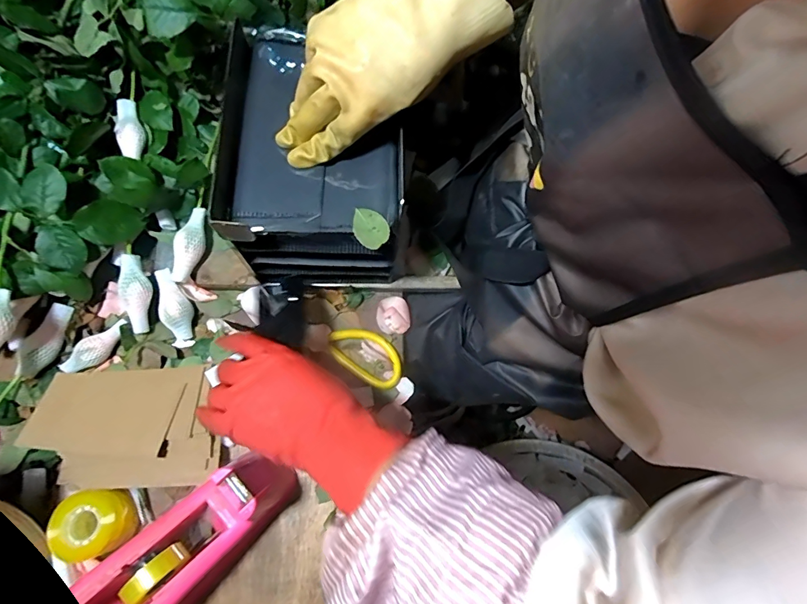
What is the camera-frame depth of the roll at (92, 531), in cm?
41.4
